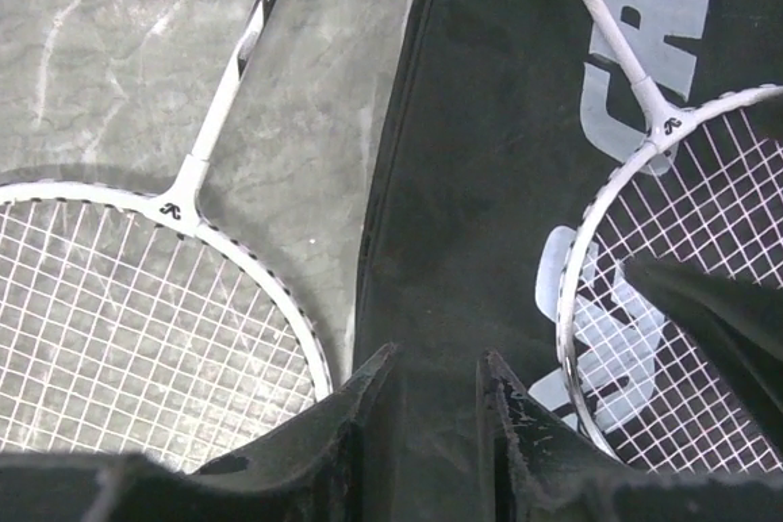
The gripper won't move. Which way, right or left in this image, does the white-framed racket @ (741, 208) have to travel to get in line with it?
Left.
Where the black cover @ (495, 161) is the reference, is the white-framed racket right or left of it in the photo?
Right.
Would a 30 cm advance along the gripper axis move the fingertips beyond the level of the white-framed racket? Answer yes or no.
Yes.
